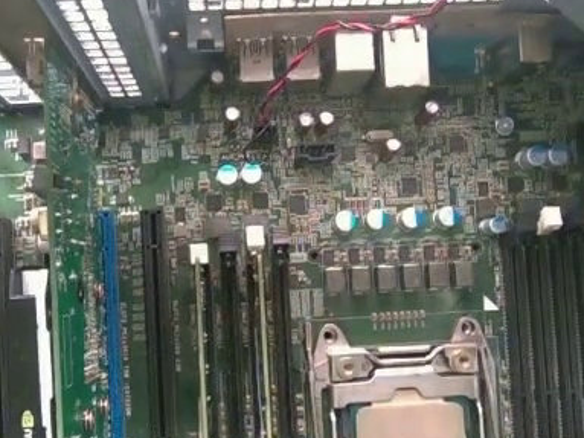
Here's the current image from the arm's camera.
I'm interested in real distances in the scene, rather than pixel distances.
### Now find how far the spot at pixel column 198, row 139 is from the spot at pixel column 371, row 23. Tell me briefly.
Best guess: 3.1 inches.

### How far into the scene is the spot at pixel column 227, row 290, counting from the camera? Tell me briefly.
9.3 inches.

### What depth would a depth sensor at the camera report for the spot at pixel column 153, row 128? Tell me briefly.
Estimated at 9.7 inches.

